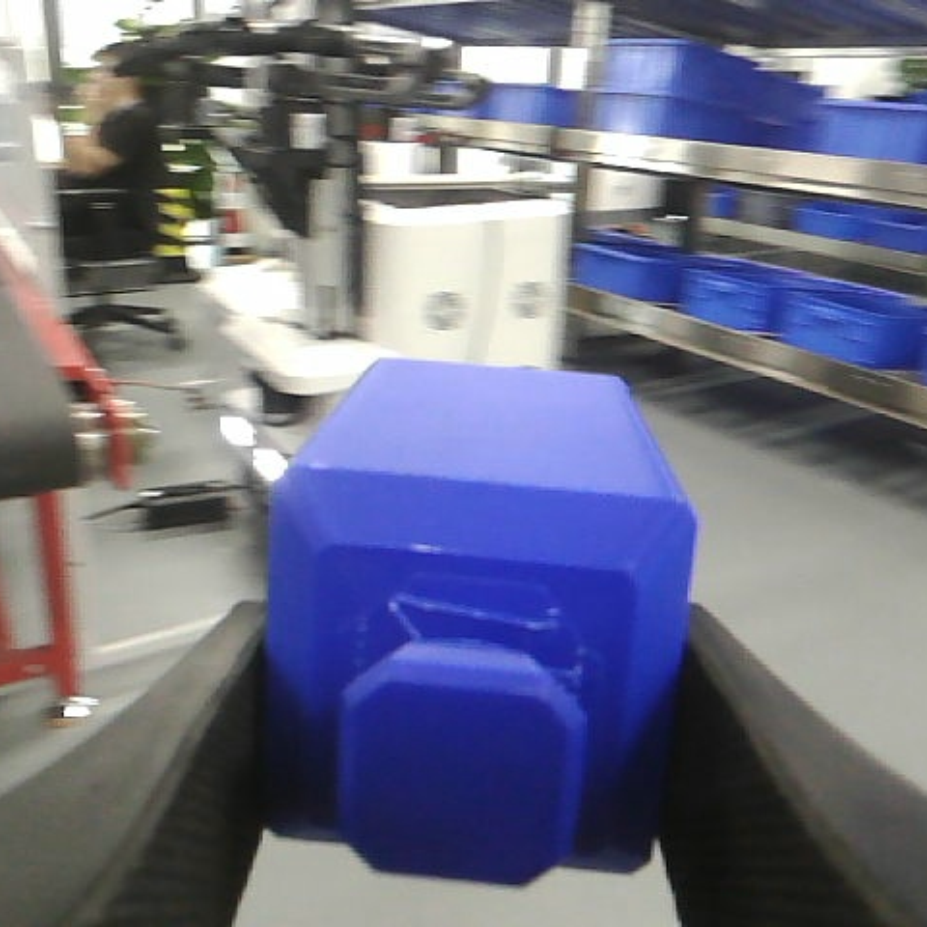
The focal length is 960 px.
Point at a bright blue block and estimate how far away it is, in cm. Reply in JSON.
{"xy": [483, 541], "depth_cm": 10.2}
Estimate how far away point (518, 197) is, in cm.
230.8
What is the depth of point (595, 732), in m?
0.103
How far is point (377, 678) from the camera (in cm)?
9.6
